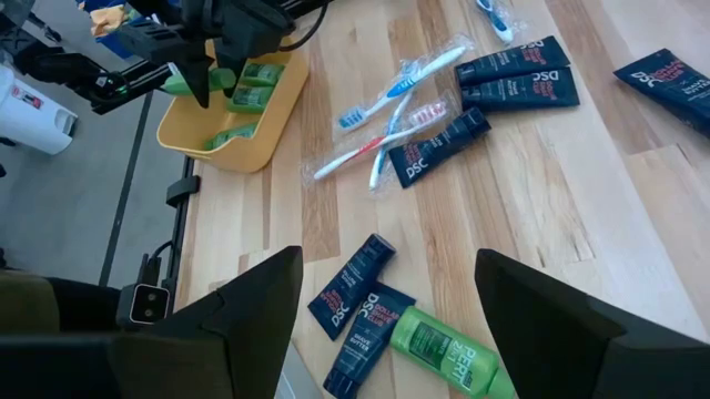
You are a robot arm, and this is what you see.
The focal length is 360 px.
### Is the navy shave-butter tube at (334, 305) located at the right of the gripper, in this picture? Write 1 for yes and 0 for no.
0

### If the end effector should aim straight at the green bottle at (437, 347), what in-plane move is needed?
right by 0.052 meters, down by 0.146 meters

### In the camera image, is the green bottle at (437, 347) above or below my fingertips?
below

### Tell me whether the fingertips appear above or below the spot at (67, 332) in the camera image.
above

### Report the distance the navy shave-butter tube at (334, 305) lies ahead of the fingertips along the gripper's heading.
0.188 meters

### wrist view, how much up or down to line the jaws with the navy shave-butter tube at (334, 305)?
down by 0.156 meters

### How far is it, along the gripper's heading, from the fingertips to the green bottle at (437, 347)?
0.123 meters

